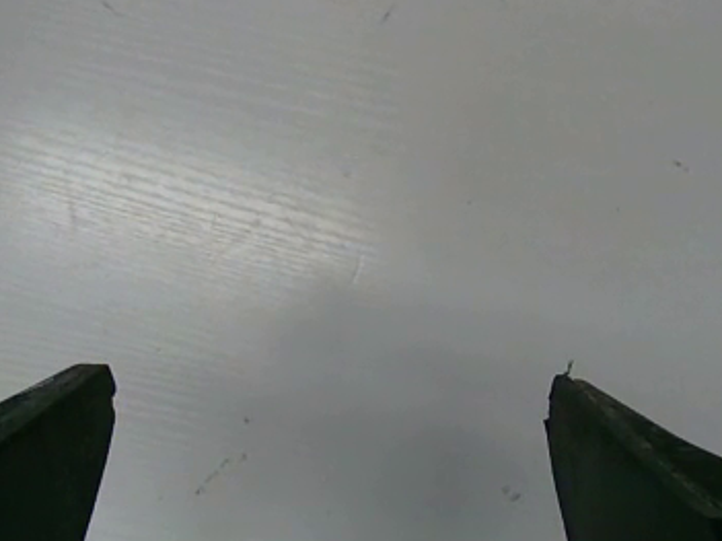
Q: If you stretched a string from pixel column 420, row 225 straight to pixel column 157, row 163, how long would it be?
[1] 114 mm
[2] 235 mm
A: [1] 114 mm
Q: Work out how far pixel column 262, row 307 is from pixel column 630, row 13.
[1] 99 mm
[2] 204 mm
[3] 875 mm
[4] 423 mm
A: [2] 204 mm
Q: Need depth of pixel column 630, row 13 from the camera.
[1] 355 mm
[2] 690 mm
[3] 1344 mm
A: [1] 355 mm
